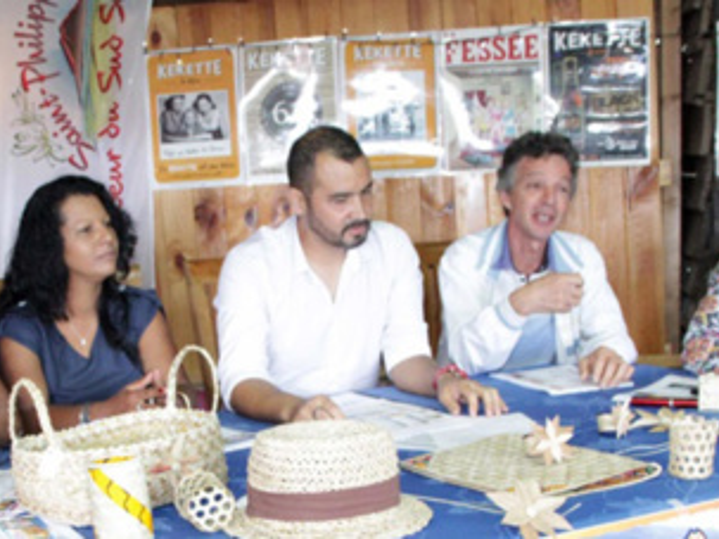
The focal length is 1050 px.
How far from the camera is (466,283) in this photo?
3.12 metres

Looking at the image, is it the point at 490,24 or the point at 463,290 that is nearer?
the point at 463,290

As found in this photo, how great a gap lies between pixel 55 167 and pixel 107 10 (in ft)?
1.98

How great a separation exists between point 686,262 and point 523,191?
120 cm

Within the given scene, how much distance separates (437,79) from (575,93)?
503 millimetres

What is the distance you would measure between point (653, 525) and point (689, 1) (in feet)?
8.96

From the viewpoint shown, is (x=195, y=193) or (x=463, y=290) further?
(x=195, y=193)

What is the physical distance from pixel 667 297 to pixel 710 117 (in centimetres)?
69

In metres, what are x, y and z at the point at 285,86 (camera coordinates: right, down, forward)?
(-0.28, -0.69, 3.98)

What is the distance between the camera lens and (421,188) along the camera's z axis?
4.02m

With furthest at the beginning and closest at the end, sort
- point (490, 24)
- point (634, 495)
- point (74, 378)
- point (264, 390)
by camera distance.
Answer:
point (490, 24)
point (74, 378)
point (264, 390)
point (634, 495)

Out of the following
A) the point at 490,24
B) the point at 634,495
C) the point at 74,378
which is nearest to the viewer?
the point at 634,495

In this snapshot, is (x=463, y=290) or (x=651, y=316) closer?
(x=463, y=290)

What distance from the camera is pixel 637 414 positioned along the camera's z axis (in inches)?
82.9

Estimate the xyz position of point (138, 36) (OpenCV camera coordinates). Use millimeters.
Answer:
(-817, -861, 3847)

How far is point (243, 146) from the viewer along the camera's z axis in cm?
401

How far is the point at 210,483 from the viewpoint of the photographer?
1.50 meters

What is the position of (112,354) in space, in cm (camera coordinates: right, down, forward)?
(-66, 23, 277)

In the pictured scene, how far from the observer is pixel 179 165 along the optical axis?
4.03m

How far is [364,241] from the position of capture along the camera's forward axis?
278cm

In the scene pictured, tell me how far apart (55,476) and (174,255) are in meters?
2.63

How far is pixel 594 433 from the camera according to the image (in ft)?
6.63

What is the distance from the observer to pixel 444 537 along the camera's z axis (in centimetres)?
146
